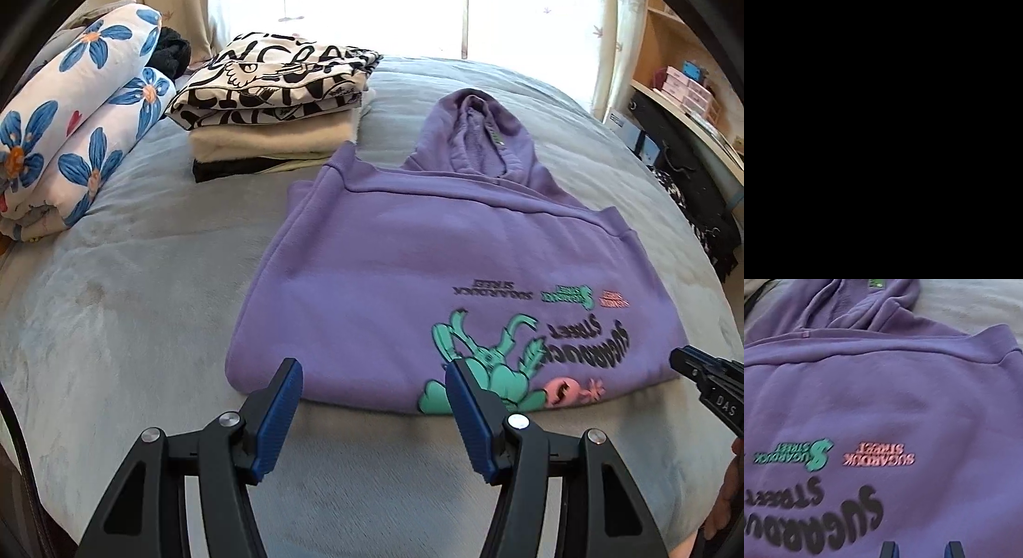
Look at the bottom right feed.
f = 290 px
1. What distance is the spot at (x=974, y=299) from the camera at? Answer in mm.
395 mm.
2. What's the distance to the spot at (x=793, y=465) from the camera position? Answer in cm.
20.3 cm.
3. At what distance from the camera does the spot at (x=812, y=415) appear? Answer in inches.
9.2 in.
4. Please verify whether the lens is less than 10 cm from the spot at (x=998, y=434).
No.
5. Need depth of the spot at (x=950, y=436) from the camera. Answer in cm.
21.0 cm.
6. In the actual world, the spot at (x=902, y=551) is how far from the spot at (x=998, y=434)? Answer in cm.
12.1 cm.
